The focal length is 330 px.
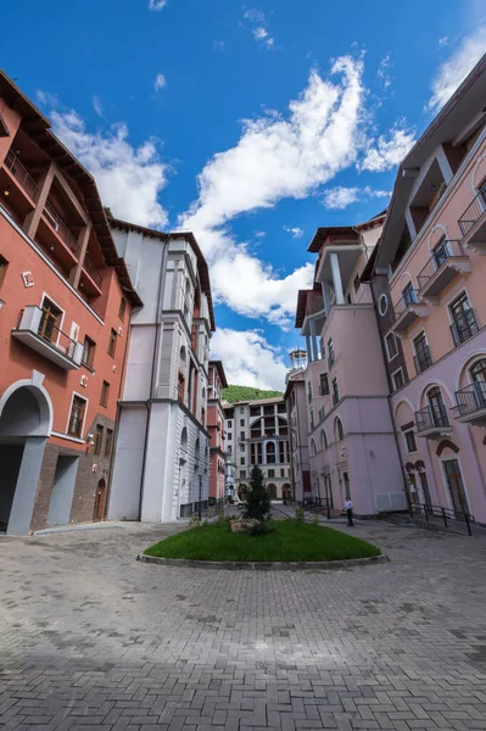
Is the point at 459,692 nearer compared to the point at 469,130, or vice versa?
the point at 459,692

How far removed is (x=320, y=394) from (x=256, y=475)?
2019cm

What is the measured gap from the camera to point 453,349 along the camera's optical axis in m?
16.6

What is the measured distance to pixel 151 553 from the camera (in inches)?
382

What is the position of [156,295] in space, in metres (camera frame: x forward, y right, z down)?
(26.25, -6.80, -5.50)

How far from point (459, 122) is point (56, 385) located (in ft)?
79.1

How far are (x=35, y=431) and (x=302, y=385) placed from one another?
119 ft

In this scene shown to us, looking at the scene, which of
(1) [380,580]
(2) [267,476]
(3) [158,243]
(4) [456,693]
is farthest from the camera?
(2) [267,476]

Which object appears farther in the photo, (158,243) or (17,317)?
(158,243)

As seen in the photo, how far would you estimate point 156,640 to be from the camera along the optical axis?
461cm

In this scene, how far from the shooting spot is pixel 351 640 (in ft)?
15.0

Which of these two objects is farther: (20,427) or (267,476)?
(267,476)

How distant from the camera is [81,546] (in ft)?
38.3

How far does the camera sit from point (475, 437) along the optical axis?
50.2ft

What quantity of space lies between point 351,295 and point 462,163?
16553mm

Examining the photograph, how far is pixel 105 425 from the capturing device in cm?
2088

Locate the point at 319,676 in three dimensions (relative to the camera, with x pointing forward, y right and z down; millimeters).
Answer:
(3705, 851, 3451)

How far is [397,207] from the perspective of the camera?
72.8ft

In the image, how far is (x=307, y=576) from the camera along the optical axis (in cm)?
798

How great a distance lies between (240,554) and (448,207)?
60.4 feet

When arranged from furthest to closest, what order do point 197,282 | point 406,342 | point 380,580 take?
1. point 197,282
2. point 406,342
3. point 380,580

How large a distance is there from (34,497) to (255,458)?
61946mm

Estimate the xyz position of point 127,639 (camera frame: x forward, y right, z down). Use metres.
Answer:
(4.61, -1.60, 3.77)
